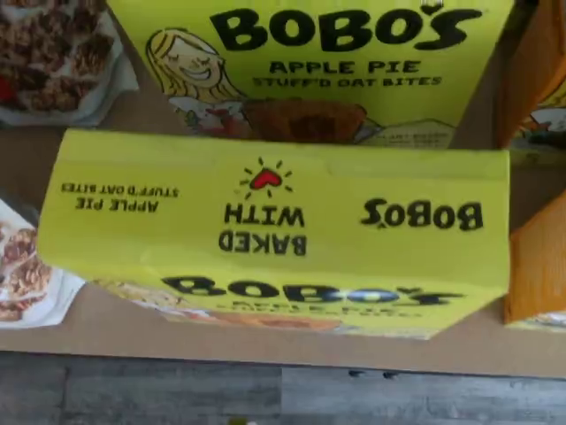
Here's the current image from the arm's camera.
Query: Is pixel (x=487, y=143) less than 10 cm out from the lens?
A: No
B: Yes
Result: A
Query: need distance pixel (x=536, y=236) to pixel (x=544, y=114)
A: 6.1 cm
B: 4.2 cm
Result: A
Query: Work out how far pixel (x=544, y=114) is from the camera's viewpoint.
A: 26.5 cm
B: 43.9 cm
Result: A
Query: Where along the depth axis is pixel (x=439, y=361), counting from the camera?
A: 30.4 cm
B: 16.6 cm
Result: A
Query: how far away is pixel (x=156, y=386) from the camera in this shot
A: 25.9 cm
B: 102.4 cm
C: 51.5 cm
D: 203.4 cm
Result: B
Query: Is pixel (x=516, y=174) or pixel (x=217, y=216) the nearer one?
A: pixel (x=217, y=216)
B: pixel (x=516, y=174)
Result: A
